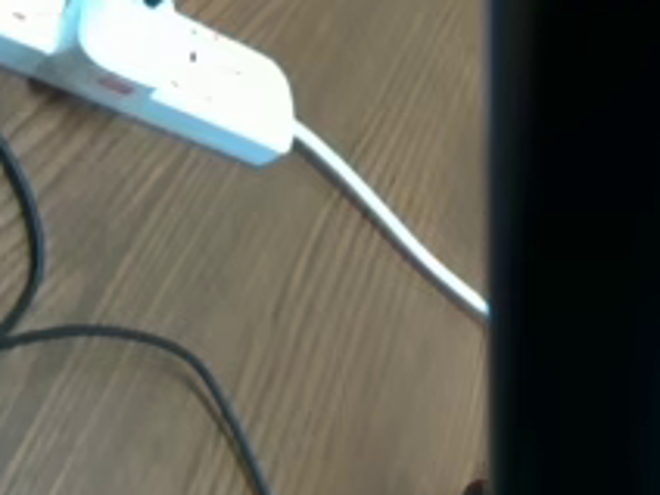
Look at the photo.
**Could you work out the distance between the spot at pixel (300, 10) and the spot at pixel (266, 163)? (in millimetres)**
134 mm

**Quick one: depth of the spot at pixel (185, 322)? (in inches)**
21.4 in

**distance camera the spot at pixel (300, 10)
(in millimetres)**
694 mm

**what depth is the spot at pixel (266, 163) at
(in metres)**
0.620 m

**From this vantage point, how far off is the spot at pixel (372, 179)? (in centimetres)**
68.5 cm

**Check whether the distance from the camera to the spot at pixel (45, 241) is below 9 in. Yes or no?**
no

